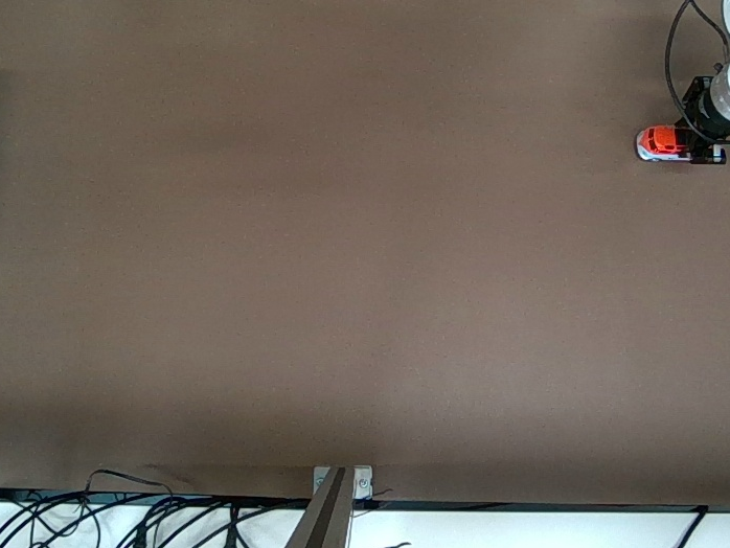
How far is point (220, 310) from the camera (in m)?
1.04
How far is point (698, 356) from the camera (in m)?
1.01
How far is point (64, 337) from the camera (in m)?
1.02
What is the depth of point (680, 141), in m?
1.06
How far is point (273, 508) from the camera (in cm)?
94.9
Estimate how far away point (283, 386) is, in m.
1.00
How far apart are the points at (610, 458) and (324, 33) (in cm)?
80.0
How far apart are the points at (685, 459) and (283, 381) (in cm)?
58.4
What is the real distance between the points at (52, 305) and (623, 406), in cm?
86.3
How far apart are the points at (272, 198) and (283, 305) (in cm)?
17.3
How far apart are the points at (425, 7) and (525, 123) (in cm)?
27.2
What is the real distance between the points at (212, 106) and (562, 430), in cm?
74.0
